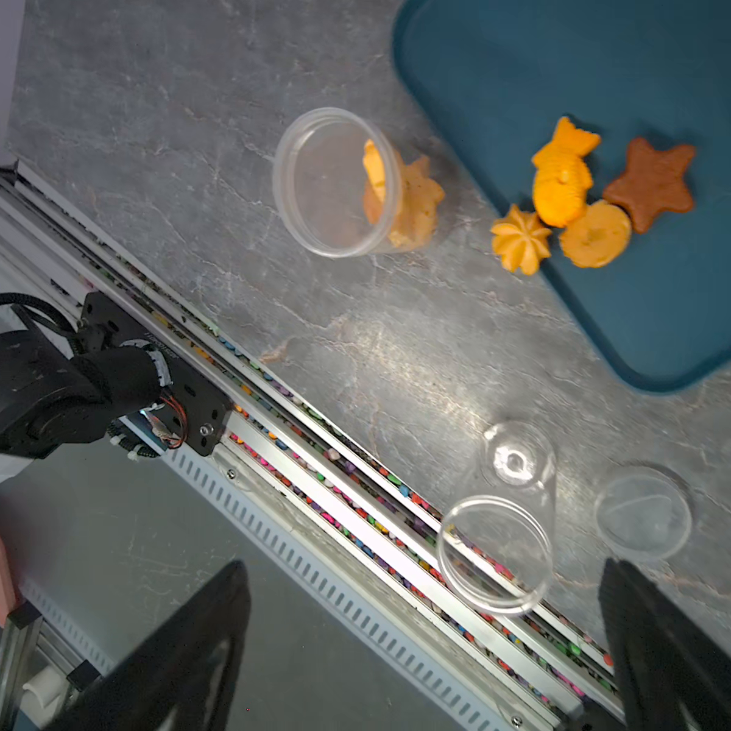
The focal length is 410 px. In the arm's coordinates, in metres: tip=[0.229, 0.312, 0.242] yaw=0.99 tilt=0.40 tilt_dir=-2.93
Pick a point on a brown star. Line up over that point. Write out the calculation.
Brown star: pixel (649, 189)
Going straight down, the gripper lands at: (515, 369)
Offset right in the image: about 0.077 m
Offset up in the image: about 0.115 m
Image right, in the arm's axes = (cos(yaw), sin(yaw)) = (cos(0.99), sin(0.99)) = (0.549, 0.836)
Image up, in the arm's axes = (-sin(yaw), cos(yaw)) = (-0.836, 0.549)
Move = offset right * image right + offset up * image up = 0.077 * (0.549, 0.836) + 0.115 * (-0.836, 0.549) = (-0.054, 0.128) m
New position = tip + move = (0.229, 0.312) + (-0.054, 0.128) = (0.175, 0.440) m
Distance to move = sqrt((-0.054)^2 + 0.128^2) = 0.139 m
Lined up to begin with (within 0.02 m)? 0.139 >= 0.02, so no
